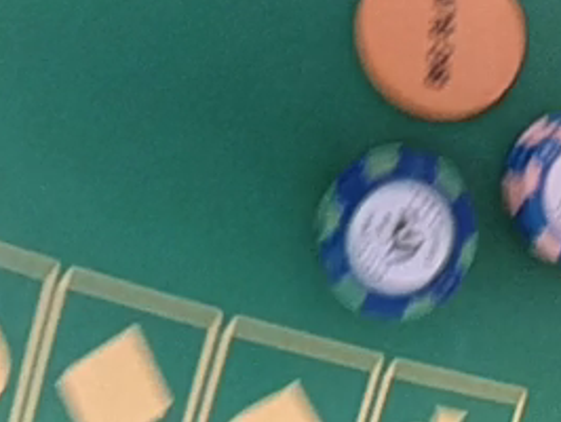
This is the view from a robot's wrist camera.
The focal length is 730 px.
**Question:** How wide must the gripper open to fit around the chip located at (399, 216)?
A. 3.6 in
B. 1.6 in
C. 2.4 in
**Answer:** B

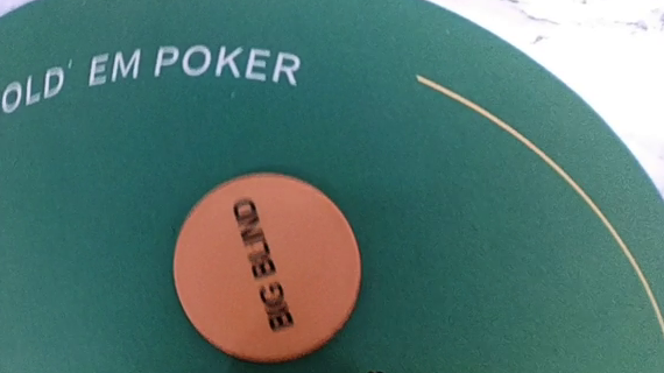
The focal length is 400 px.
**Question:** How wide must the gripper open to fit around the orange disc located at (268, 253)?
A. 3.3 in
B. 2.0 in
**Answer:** B

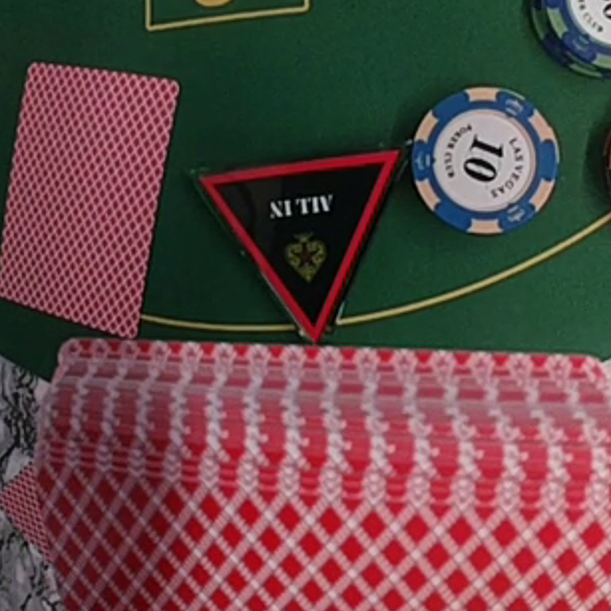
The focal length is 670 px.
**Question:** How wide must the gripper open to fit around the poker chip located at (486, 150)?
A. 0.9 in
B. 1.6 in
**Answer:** B

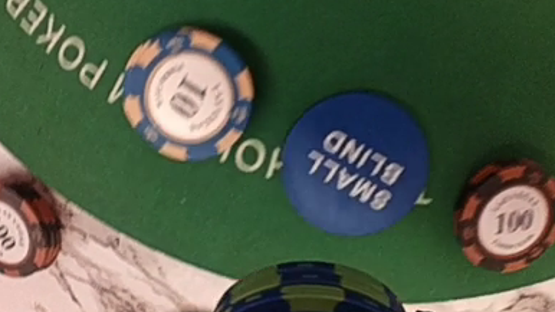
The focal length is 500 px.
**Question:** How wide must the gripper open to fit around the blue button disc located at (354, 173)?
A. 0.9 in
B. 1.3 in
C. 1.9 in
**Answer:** C

